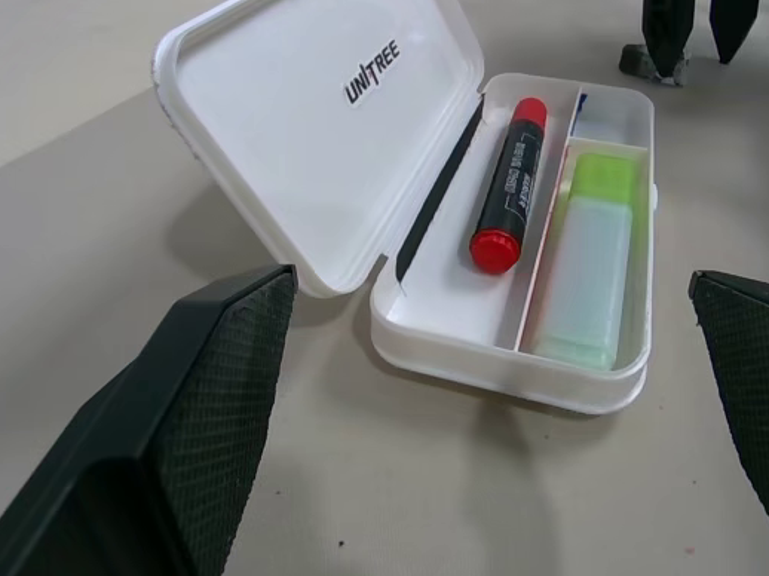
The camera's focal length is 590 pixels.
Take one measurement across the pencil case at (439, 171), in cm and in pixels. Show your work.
Actual size ≈ 15.6 cm
Opposite edges: (217, 7), (651, 327)
Size in the image = √((651 − 217)² + (327 − 7)²) = 539 px
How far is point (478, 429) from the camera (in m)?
0.172
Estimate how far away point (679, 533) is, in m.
0.149
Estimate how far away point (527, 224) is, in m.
0.240
